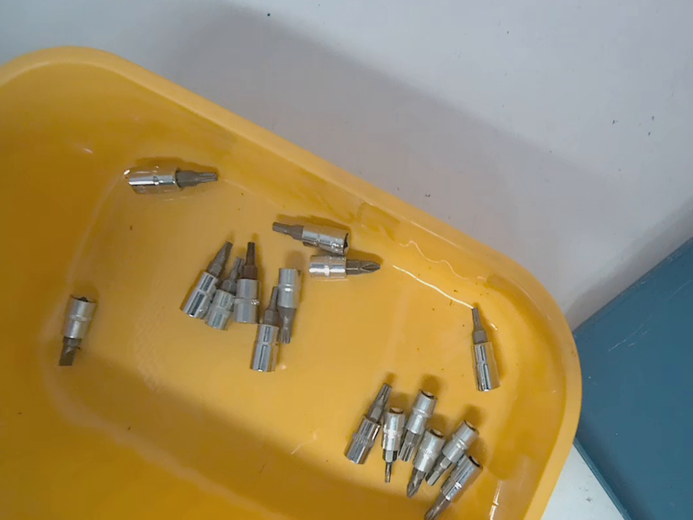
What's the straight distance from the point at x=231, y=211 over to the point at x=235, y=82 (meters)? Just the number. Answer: 0.061
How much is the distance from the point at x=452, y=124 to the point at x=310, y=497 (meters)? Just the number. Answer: 0.189
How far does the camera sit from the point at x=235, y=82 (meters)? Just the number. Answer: 0.241
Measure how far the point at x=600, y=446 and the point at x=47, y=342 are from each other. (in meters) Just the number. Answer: 0.280
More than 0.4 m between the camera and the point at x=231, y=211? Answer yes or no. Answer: no
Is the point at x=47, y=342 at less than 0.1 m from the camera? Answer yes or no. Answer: no
